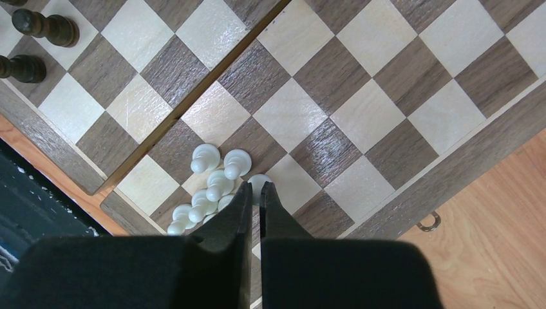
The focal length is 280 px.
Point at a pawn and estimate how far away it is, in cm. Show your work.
Pixel: (205, 157)
Edge pixels: (192, 158), (219, 158)
Apparent size = 219 - 192 = 27 px
Real size ≈ 1.5 cm
Distance from the camera = focal length · real size / apparent size = 280 · 1.5 / 27 = 15.6 cm
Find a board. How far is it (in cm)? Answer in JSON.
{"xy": [152, 51], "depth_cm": 15.1}
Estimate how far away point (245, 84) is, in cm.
15.2
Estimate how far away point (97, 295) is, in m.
0.029
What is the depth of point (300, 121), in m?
0.155
